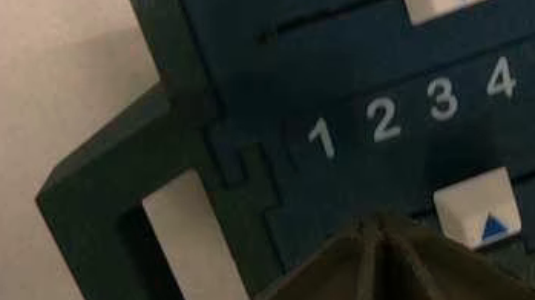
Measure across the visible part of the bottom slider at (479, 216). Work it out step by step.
True size ≈ 1.6 cm
Edge pixels: (467, 180), (489, 243)
Apparent size = √((489 - 467)² + (243 - 180)²) = 67 px
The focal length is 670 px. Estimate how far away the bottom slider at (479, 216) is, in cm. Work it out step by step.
Distance from the camera = focal length · true size / apparent size = 670 · 1.6 / 67 = 16.0 cm
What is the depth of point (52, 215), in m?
0.152
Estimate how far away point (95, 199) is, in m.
0.152
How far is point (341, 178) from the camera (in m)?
0.160
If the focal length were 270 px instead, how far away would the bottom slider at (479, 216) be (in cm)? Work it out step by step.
Distance from the camera = focal length · true size / apparent size = 270 · 1.6 / 67 = 6.4 cm
